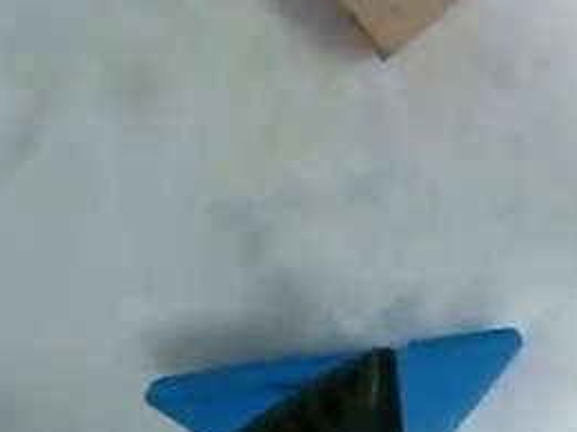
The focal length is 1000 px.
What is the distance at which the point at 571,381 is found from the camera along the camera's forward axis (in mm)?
134

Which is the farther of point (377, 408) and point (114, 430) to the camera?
point (114, 430)

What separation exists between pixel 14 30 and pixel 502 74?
63 mm

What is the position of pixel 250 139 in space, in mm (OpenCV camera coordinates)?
(-5, -10, 136)

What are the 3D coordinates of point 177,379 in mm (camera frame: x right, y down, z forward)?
(-15, 22, 138)

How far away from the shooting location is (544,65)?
13.1 centimetres

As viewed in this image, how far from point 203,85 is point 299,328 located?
1.35 inches

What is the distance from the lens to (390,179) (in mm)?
135

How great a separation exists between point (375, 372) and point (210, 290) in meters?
0.03

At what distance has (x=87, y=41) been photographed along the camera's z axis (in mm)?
137

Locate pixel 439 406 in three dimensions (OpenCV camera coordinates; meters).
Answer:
(0.019, 0.025, 0.127)

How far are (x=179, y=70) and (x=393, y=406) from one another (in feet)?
0.17

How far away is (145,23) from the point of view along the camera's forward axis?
0.447ft

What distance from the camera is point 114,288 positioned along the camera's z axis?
14.0 centimetres

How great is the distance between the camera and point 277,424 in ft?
0.37

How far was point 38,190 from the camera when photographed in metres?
0.14

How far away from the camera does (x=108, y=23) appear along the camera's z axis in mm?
137

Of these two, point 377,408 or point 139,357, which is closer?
point 377,408

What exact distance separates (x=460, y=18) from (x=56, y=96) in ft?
0.17
